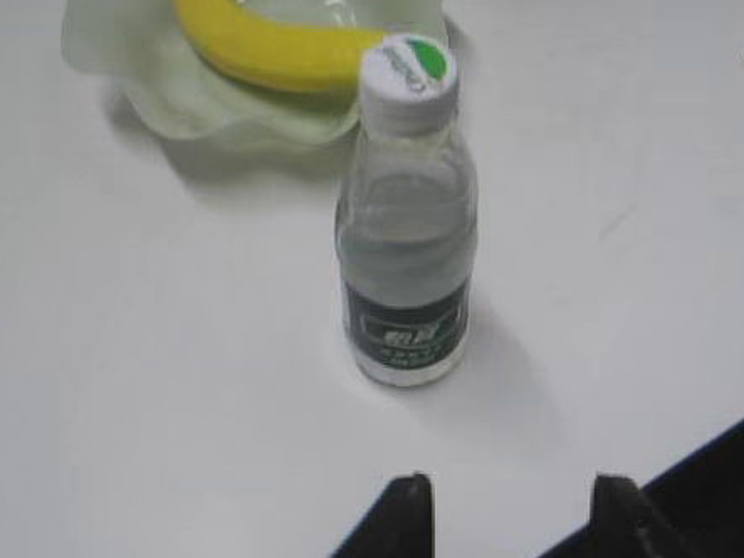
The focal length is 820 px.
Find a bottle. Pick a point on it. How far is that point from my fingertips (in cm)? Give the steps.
Where the fingertips would meet: pixel (509, 557), depth ≈ 12.0 cm
Bottle: pixel (407, 209), depth ≈ 27.7 cm
Forward = object depth − fingertip depth = 27.7 − 12.0 = 15.7 cm
Right of the fingertips ≈ -3.1 cm
Down from the fingertips ≈ -7.0 cm
Total distance = √(forward² + right² + down²) = √(15.7² + (-3.1)² + (-7.0)²) = 17.5 cm
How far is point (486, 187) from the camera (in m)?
0.450
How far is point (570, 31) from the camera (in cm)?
52.5
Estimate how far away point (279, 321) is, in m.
0.397
